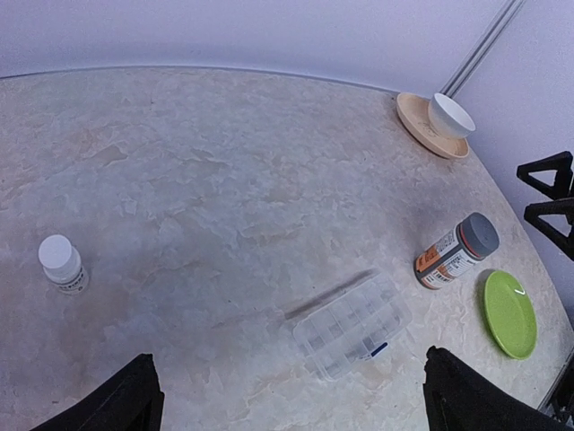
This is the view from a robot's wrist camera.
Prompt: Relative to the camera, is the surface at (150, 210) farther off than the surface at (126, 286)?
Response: yes

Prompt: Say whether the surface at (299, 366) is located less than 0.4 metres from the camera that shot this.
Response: yes

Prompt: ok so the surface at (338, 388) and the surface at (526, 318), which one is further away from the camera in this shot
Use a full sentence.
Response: Of the pair the surface at (338, 388) and the surface at (526, 318), the one farther out is the surface at (526, 318).

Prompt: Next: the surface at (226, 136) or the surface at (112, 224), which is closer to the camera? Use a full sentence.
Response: Of the two, the surface at (226, 136) and the surface at (112, 224), the one nearest the camera is the surface at (112, 224).

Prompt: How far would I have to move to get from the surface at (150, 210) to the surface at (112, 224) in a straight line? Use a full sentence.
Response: distance from the surface at (150, 210) to the surface at (112, 224) is roughly 0.042 metres

